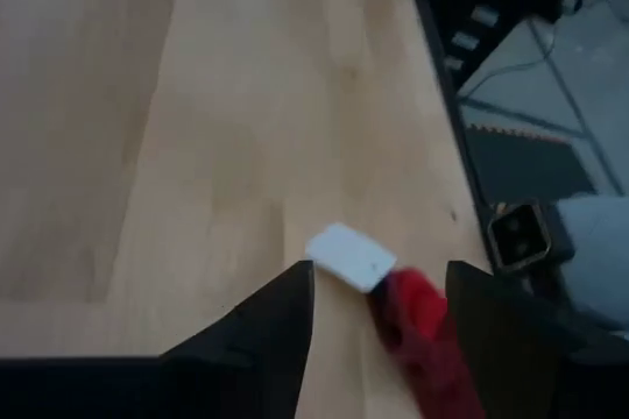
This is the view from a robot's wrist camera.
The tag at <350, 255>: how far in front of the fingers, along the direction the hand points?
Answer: Close to 11 centimetres.
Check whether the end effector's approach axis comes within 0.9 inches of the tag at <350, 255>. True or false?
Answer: false
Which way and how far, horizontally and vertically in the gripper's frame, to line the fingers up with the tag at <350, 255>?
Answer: Shift 1 centimetre to the left and 5 centimetres down.
